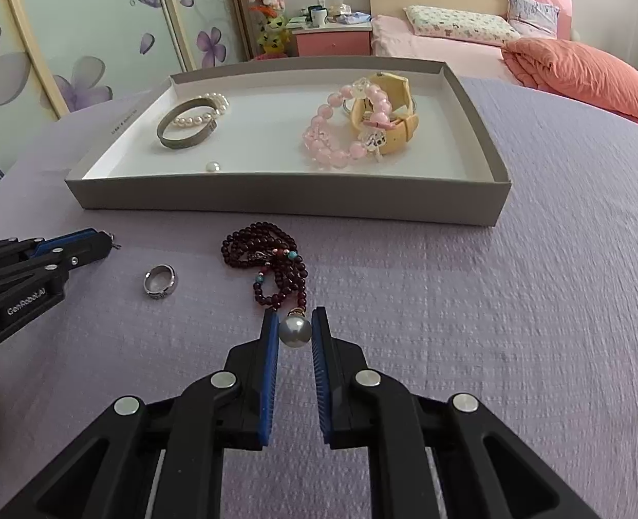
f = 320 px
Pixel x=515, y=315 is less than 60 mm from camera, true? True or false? False
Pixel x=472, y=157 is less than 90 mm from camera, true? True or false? False
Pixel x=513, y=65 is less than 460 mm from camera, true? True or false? False
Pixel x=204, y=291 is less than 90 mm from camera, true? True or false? False
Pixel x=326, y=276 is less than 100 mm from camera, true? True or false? False
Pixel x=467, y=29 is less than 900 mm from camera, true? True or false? False
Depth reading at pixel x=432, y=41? It's roughly 1235 mm from the lens.
